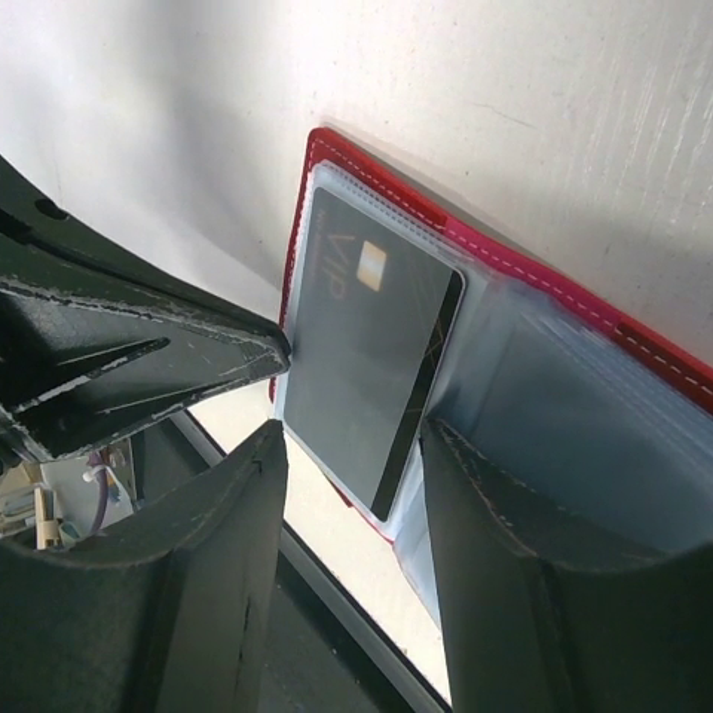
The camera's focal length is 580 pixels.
Q1. In this image, is the thin credit card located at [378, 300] less than 7 centimeters from the tips of the fingers?
A) No B) Yes
A1. B)

